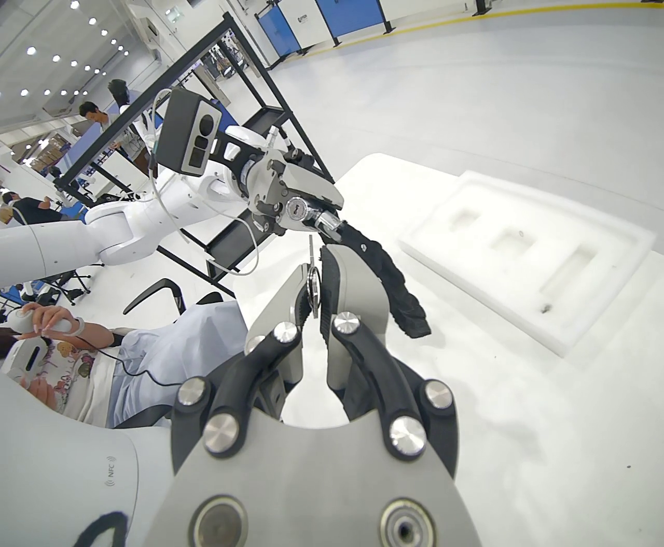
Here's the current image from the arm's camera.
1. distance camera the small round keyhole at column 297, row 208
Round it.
around 22 cm
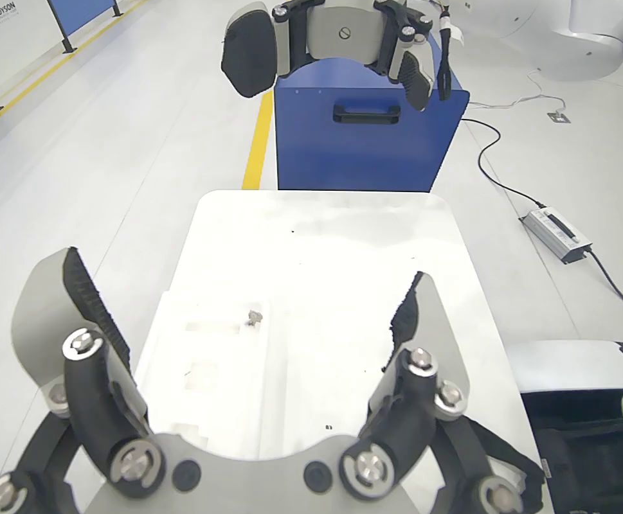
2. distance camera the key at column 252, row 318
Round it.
around 51 cm
